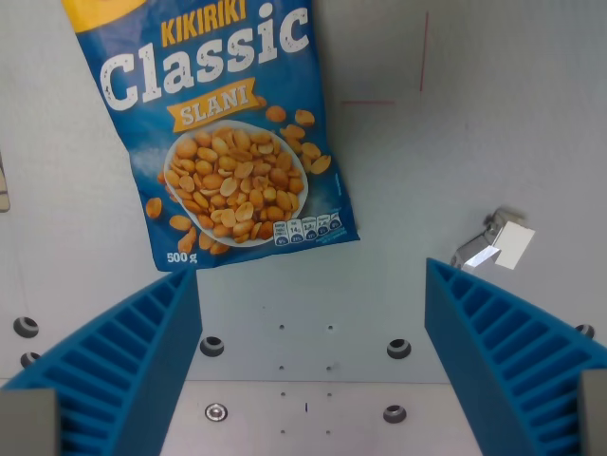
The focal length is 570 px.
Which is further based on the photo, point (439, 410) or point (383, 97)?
point (439, 410)

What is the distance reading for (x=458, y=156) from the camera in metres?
0.375

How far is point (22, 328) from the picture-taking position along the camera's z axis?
429mm

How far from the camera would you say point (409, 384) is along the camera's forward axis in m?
0.456

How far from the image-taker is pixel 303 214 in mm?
368

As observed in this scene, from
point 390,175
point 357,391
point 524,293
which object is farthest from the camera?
point 357,391

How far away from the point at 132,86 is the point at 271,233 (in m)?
0.121

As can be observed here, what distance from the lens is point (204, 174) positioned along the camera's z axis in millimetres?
350

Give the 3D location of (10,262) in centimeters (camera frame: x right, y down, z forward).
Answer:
(-20.7, 2.0, 40.5)

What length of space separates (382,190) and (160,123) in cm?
14.9

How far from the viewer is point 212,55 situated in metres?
0.315

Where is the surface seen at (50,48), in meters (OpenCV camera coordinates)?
(-0.151, -0.109, 0.342)

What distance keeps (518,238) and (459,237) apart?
3.9cm

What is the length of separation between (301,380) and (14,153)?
0.260m

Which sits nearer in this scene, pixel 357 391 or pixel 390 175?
pixel 390 175

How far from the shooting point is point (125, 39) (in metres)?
0.317

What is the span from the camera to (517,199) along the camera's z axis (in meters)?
0.390

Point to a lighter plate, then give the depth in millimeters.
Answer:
(308, 417), 468 millimeters
